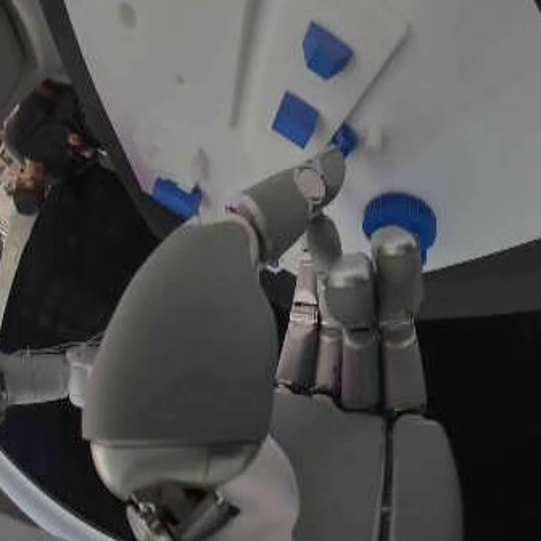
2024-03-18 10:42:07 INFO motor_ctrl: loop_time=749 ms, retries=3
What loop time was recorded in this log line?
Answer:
The recorded loop time was 749 ms.
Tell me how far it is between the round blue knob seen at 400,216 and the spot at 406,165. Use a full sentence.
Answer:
The spot at 406,165 lies at a distance from the round blue knob seen at 400,216 of about 3.2 centimetres.
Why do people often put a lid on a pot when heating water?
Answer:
A lid traps heat and steam, so the water comes to a boil faster.
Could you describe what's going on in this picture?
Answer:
A grey robotic hand with jointed metallic fingers is reaching over a pale surface that has several blue pieces on it. One of its fingers is close to a round blue piece, and a person in dark clothing appears to be in the background on the left.
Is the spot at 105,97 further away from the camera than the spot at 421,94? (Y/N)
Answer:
Y.
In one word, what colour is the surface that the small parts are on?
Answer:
White
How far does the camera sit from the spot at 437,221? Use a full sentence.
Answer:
From where the picture was taken, the spot at 437,221 is about 14.5 centimetres away.
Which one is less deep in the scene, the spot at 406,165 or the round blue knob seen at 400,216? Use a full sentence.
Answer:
Between the spot at 406,165 and the round blue knob seen at 400,216, the one that comes first in depth is the spot at 406,165.
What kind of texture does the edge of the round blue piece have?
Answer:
Fine ridges
